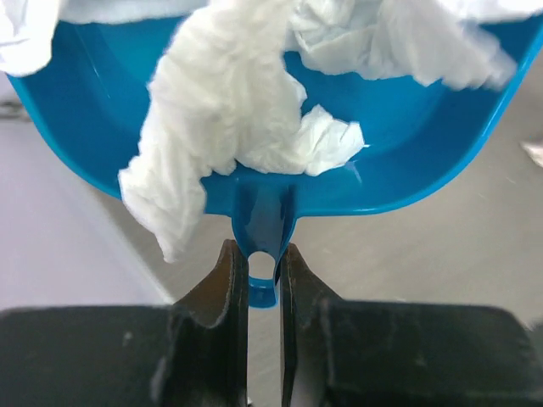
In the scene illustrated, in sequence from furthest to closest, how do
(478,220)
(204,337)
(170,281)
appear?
1. (170,281)
2. (478,220)
3. (204,337)

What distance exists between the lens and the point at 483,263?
0.42 m

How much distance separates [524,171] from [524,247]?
0.305 ft

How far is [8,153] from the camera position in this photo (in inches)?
21.36

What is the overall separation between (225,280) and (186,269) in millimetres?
467

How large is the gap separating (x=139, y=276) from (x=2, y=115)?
1.182 ft

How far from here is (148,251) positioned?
1.798 feet

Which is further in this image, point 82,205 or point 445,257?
point 82,205

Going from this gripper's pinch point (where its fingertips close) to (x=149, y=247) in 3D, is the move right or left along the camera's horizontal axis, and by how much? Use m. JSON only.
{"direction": "left", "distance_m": 0.198}

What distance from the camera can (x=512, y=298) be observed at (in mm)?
419

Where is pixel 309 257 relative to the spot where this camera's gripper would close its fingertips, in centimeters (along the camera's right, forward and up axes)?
(5.6, 32.8, -5.6)

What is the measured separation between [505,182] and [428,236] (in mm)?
107

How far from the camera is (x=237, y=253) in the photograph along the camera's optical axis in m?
0.12

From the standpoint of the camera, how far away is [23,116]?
564 mm

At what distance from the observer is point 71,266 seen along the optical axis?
519mm

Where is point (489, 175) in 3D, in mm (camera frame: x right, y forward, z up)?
(259, 394, 36)

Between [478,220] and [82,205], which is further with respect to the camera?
[82,205]

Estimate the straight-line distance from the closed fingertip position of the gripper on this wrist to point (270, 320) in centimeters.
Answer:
40.0

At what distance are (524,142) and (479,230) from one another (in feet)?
0.37

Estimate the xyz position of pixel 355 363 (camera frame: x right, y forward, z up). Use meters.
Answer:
(0.008, 0.031, -0.015)

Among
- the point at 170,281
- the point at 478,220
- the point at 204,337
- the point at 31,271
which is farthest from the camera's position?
the point at 170,281

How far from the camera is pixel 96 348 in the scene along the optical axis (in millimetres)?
31

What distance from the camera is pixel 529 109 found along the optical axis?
0.37 metres

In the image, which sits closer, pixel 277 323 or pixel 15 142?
pixel 277 323

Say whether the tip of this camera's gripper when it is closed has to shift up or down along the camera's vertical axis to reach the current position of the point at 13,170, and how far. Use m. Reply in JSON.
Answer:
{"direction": "up", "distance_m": 0.074}

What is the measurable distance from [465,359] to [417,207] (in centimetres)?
42.8

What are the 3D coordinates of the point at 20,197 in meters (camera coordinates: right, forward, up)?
(-0.396, 0.518, 0.012)
